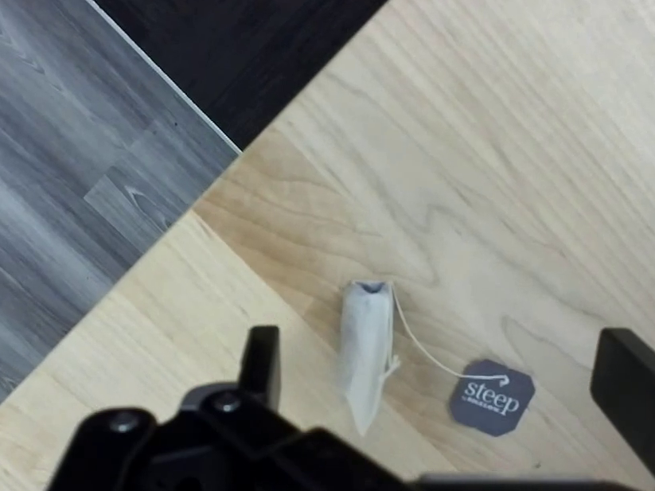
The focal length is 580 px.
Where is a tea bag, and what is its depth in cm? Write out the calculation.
Position in the image: (366, 351)
Endpoints: (362, 435), (374, 282)
Apparent size = sqrt((374 - 362)^2 + (435 - 282)^2) = 153 px
True size ≈ 5.6 cm
Distance from the camera = focal length * true size / apparent size = 580 * 5.6 / 153 = 21.2 cm
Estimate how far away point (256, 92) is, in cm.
104.2
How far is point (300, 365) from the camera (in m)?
0.22
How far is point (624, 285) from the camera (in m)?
0.21
